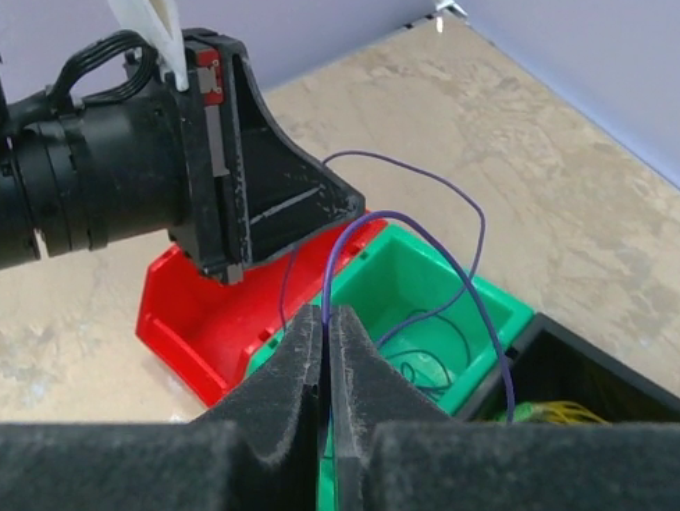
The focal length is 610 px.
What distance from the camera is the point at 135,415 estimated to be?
0.469 metres

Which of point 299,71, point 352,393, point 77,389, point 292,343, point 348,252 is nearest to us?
point 352,393

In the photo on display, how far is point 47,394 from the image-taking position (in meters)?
0.492

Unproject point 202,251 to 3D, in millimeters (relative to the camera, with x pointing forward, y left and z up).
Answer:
(244, 56, 2)

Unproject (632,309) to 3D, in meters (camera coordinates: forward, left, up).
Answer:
(0.457, -0.220, -0.041)

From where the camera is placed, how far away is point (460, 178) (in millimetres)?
560

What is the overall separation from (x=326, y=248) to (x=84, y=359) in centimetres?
22.6

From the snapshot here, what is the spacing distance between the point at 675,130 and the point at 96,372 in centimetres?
52.3

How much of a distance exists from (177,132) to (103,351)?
340mm

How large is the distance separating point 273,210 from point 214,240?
4.0 cm

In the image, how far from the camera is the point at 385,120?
24.59 inches

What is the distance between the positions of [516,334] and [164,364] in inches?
11.11

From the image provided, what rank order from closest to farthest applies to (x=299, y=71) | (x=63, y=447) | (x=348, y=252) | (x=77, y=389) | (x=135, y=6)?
(x=63, y=447) < (x=135, y=6) < (x=348, y=252) < (x=77, y=389) < (x=299, y=71)

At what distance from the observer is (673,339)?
437mm

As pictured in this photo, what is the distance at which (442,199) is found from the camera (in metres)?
0.548

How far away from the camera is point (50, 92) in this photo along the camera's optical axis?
221 mm

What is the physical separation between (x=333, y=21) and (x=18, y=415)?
0.534 meters

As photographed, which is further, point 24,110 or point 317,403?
point 24,110

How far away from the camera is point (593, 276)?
0.478 meters

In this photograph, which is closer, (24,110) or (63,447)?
(63,447)

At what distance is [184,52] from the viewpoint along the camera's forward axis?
224 mm

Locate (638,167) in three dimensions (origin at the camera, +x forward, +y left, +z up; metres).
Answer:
(0.535, -0.264, 0.078)

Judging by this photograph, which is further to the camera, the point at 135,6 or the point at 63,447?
the point at 135,6
